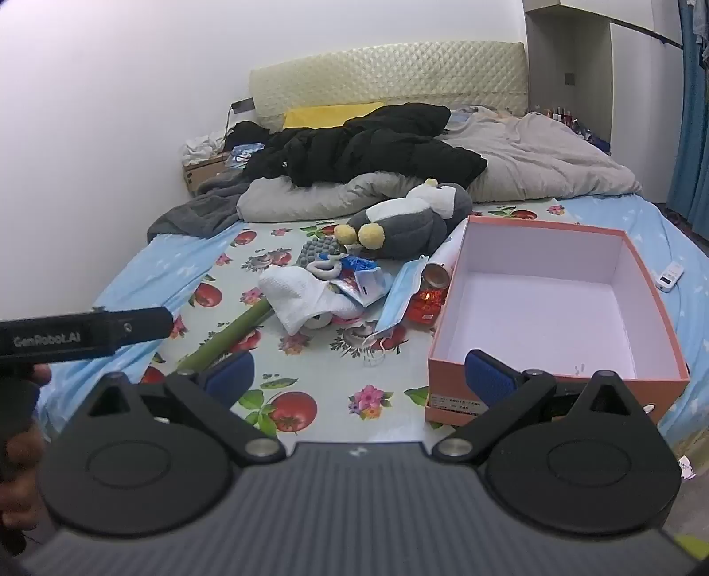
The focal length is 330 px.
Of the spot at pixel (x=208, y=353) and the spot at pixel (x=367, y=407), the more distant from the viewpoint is the spot at pixel (x=208, y=353).
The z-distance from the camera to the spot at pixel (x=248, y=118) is 2.1 m.
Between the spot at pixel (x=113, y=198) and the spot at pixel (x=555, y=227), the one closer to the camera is the spot at pixel (x=555, y=227).
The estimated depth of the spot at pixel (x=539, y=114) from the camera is 1.2 m.
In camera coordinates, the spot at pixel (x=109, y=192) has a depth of 1.3 m.
